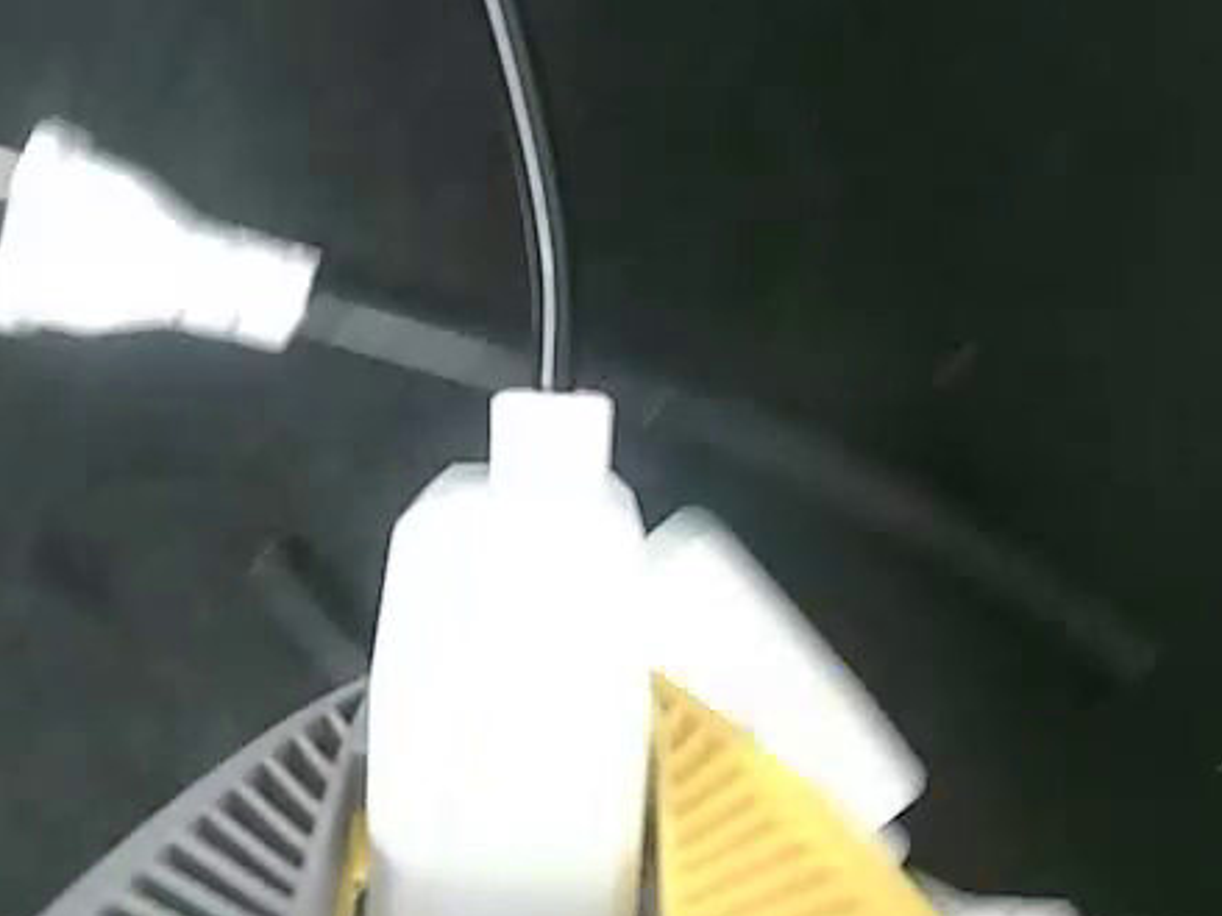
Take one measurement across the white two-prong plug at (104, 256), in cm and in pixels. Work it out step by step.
Physical size ~ 2.4 cm
Opposite edges: (100, 334), (110, 154)
Size in the image = sqrt((110 - 100)**2 + (334 - 154)**2) = 180 px
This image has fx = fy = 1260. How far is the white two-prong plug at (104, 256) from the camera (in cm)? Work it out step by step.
Depth = focal length * physical size / size in the image = 1260 * 2.4 / 180 = 16.8 cm
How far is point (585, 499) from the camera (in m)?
0.117
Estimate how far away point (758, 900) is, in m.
0.098
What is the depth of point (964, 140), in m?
0.165
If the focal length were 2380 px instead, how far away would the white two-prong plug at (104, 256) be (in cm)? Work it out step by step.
Depth = focal length * physical size / size in the image = 2380 * 2.4 / 180 = 31.7 cm
